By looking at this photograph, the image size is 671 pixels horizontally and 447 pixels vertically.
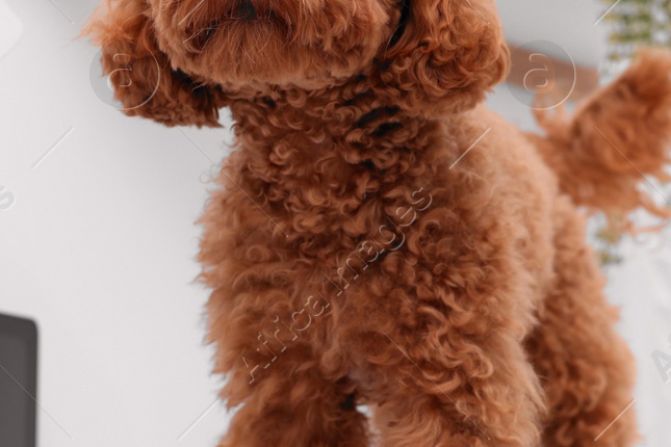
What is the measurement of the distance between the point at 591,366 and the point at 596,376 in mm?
10

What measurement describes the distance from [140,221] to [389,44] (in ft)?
2.37

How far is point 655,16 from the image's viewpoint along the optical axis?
203 centimetres

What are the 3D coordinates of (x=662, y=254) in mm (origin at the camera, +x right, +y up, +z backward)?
(526, -50, -2245)

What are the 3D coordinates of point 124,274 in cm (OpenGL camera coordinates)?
(-24, -6, -156)

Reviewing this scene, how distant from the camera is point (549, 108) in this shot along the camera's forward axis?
1.42 meters

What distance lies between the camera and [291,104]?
3.17ft

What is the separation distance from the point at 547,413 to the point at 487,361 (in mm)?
227

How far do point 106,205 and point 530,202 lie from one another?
592 millimetres

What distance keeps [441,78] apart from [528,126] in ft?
4.27

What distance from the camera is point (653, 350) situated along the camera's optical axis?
223 cm

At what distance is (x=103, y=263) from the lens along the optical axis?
154 cm

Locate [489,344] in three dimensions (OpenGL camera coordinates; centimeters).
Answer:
(11, -9, -100)

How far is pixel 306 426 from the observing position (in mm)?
1055

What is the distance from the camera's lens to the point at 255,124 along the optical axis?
39.2 inches

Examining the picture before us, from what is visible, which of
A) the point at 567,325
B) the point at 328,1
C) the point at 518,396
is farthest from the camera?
the point at 567,325

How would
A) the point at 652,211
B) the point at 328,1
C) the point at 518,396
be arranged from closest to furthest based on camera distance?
the point at 328,1, the point at 518,396, the point at 652,211

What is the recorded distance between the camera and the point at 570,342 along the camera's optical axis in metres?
1.23

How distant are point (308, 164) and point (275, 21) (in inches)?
6.1

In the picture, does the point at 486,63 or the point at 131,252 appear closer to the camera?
the point at 486,63

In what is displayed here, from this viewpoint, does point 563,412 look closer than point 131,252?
Yes

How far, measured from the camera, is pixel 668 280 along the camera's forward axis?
7.39 feet
